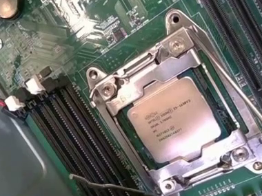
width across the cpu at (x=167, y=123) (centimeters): 4.3
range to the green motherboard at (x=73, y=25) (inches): 6.3
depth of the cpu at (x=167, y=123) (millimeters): 154
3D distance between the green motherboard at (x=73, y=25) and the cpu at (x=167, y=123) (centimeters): 8.0
